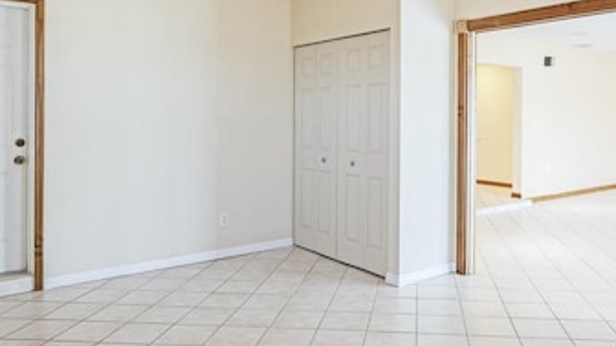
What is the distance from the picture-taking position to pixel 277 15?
5156 millimetres

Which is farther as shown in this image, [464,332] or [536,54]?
[536,54]

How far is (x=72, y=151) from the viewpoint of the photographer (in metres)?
4.31

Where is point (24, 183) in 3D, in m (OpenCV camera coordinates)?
(-2.02, 0.06, 4.29)

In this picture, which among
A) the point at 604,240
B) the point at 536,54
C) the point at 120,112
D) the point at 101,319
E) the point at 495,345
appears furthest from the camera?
the point at 536,54

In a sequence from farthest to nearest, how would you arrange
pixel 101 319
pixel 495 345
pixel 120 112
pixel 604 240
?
pixel 604 240, pixel 120 112, pixel 101 319, pixel 495 345

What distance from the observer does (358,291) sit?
13.4ft

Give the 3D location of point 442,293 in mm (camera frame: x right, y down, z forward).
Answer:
(989, 868, 3983)

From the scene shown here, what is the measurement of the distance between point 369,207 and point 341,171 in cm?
47

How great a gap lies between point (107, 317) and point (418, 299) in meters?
2.03

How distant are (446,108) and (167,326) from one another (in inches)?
99.7

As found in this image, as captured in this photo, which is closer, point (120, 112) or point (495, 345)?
point (495, 345)

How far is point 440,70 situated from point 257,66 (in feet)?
5.77

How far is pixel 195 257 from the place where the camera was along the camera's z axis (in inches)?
195

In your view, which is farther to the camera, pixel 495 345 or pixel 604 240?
pixel 604 240

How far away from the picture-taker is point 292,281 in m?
4.38

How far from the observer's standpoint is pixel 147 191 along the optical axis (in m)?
4.66

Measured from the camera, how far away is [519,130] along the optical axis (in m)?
7.67

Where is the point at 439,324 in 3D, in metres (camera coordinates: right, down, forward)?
(0.82, 0.93, 3.41)

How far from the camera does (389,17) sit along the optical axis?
408 cm

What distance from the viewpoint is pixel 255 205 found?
525 centimetres

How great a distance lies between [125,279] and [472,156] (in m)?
2.87

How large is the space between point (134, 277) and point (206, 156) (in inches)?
43.6
